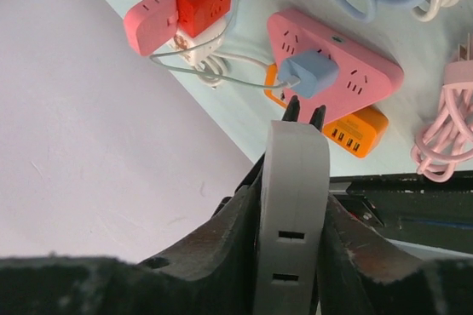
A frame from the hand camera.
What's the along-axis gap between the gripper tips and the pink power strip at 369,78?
Roughly 189 mm.

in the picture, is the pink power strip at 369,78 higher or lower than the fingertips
Higher.

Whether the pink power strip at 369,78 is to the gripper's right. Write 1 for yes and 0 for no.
1

